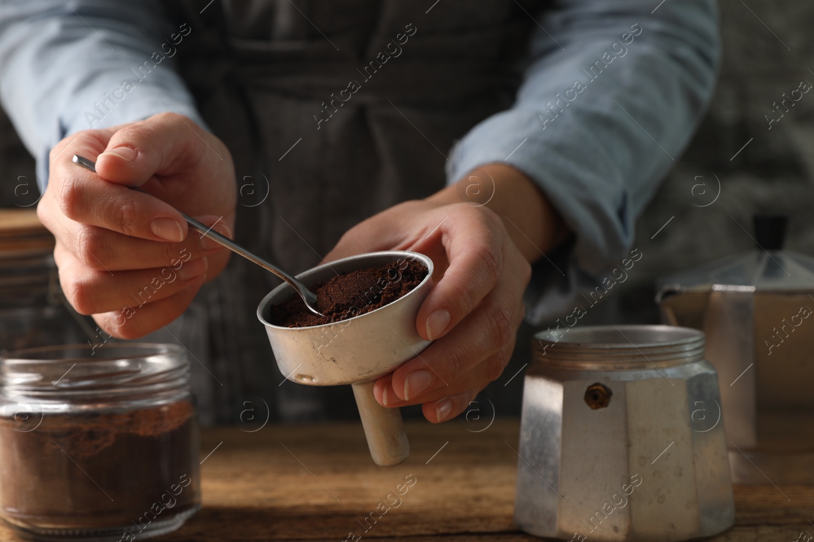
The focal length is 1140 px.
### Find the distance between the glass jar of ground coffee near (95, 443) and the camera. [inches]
18.7 inches

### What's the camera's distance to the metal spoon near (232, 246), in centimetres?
44.0 centimetres

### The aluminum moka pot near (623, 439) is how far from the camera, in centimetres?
45.2 centimetres

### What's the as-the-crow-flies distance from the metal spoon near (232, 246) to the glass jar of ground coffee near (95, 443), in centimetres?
10.7 centimetres

